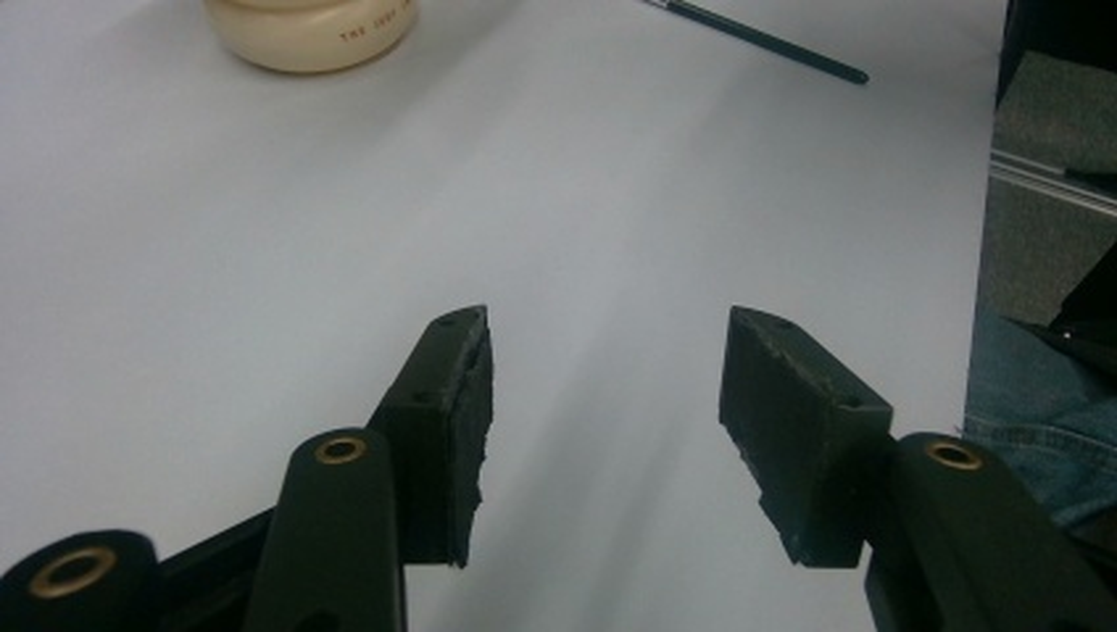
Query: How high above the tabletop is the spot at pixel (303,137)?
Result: 0 mm
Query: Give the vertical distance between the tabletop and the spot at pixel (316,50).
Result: 17 mm
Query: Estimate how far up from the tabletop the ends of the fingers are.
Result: 82 mm
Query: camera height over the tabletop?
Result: 183 mm
